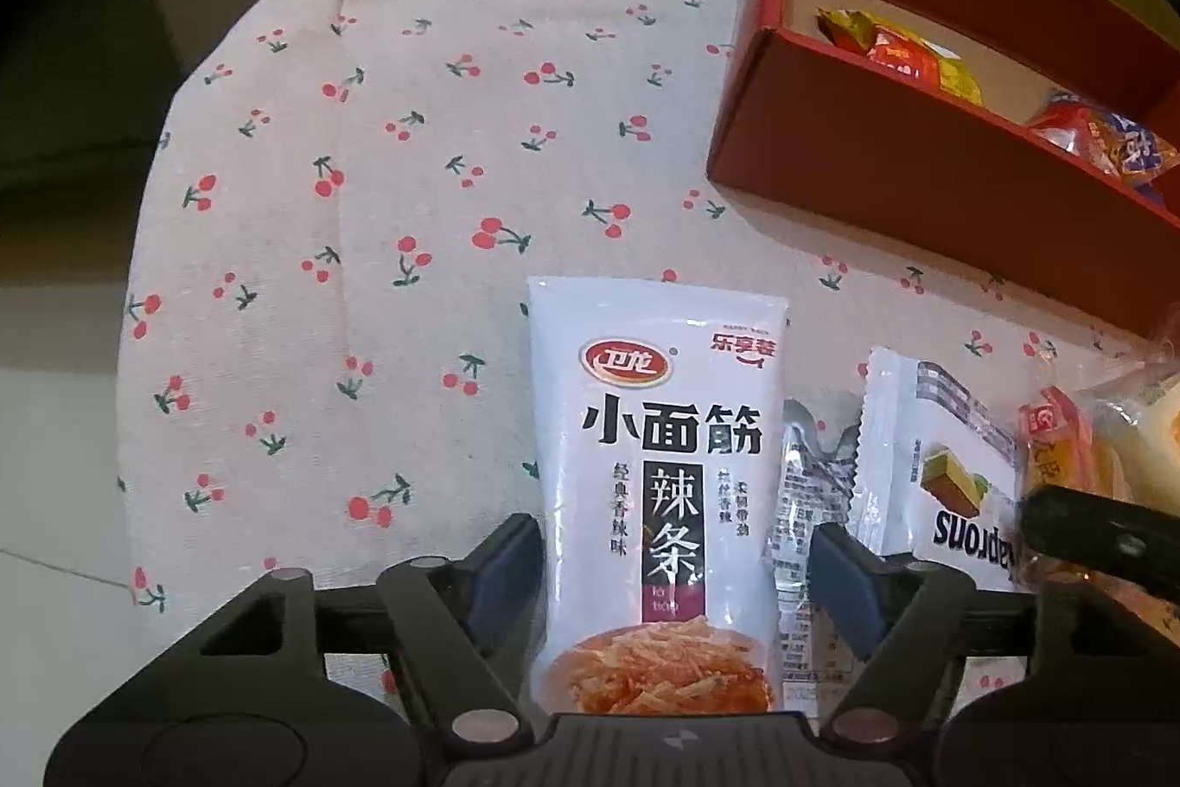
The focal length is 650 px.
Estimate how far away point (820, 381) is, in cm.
19.9
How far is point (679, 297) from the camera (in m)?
0.161
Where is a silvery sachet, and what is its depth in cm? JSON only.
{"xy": [799, 495], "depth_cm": 17.1}
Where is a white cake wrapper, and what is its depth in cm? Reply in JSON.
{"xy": [933, 487], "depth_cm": 15.6}
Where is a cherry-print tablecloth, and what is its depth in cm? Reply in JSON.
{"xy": [336, 193], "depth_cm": 18.4}
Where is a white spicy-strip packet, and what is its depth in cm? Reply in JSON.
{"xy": [660, 495], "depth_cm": 14.2}
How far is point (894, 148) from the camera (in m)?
0.187
